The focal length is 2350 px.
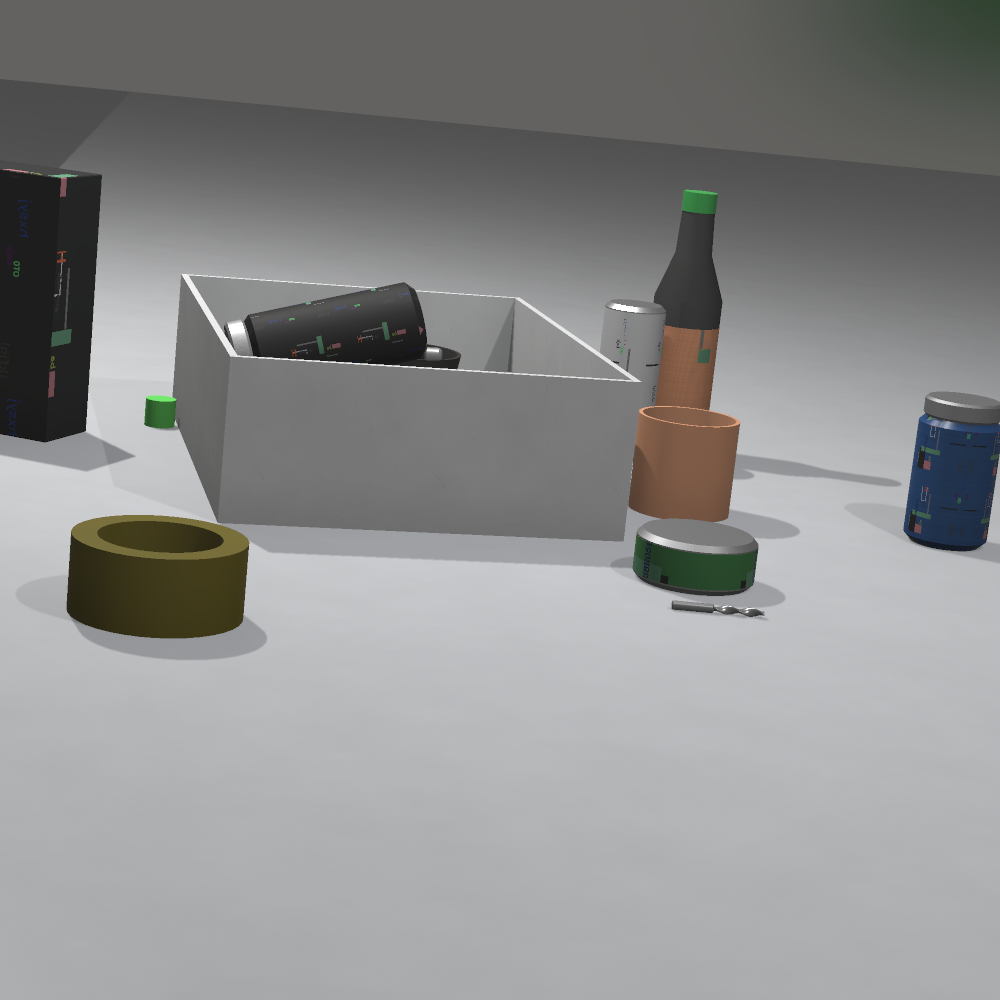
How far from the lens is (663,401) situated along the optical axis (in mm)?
2058

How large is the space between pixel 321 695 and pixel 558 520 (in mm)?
451

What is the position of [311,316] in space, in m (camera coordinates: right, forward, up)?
(-0.145, 1.816, 0.142)

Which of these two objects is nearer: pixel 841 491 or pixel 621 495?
pixel 621 495

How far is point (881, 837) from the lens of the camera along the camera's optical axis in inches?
46.15

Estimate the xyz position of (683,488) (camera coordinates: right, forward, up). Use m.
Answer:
(0.142, 1.816, 0.009)

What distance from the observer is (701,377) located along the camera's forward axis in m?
2.055

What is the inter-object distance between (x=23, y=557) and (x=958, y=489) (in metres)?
0.717

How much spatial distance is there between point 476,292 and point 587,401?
1304 mm

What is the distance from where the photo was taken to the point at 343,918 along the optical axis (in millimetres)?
1006

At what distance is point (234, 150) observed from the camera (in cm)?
468.3

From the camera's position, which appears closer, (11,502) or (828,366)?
(11,502)

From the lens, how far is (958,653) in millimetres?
1526

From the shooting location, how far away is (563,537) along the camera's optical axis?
1727 millimetres

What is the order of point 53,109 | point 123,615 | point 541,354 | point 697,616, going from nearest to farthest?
point 123,615 < point 697,616 < point 541,354 < point 53,109

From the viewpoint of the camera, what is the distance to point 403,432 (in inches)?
66.21

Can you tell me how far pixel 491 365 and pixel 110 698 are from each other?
88.4 centimetres
